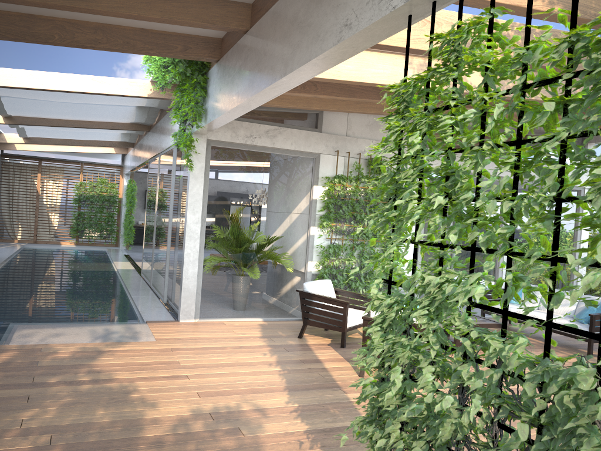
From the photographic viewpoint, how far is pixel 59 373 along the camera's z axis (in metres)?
4.88

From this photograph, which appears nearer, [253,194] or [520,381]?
[520,381]

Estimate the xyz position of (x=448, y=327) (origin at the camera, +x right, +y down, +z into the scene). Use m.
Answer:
(0.64, 0.44, 2.25)

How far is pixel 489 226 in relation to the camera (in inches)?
83.0

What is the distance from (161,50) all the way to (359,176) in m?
3.68

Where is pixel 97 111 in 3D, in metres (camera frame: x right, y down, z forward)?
(-4.18, -2.35, 10.69)

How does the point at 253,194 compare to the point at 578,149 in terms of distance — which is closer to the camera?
the point at 578,149

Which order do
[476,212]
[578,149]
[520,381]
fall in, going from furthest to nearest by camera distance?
[476,212]
[520,381]
[578,149]

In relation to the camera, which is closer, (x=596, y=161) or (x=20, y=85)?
(x=596, y=161)

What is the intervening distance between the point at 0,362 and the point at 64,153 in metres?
15.6

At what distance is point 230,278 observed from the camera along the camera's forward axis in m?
7.79

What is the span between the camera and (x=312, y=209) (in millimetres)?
8213

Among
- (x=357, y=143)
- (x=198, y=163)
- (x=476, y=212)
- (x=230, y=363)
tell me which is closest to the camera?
(x=476, y=212)

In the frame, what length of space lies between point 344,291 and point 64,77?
531 centimetres

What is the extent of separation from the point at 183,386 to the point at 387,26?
141 inches

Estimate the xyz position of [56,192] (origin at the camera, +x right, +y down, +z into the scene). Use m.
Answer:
(-9.12, -1.22, 19.47)

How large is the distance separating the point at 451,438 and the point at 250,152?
242 inches

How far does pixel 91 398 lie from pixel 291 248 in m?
4.28

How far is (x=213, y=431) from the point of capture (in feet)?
12.6

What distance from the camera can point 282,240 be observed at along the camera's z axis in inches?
318

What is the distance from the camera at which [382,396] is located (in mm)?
2483

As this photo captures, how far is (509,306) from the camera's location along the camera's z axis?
862cm

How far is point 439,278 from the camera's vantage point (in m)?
2.22
